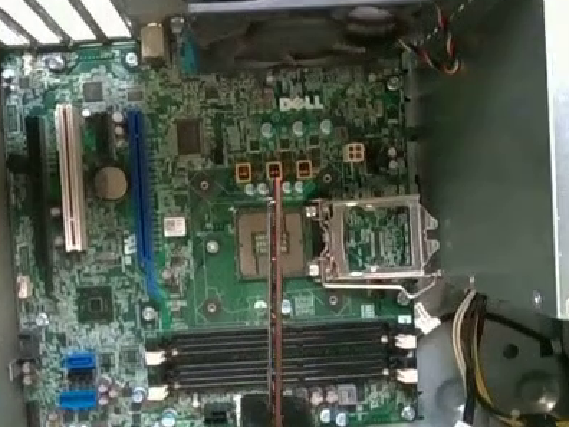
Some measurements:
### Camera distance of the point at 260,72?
The point at 260,72 sits about 13.7 inches away.

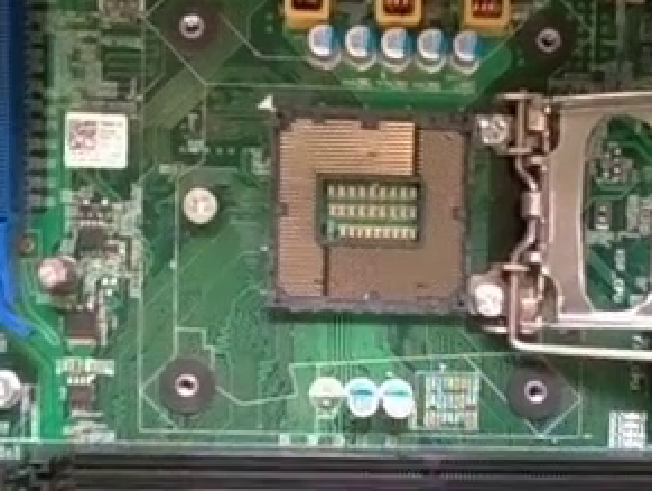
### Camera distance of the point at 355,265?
The point at 355,265 sits about 7.4 inches away.

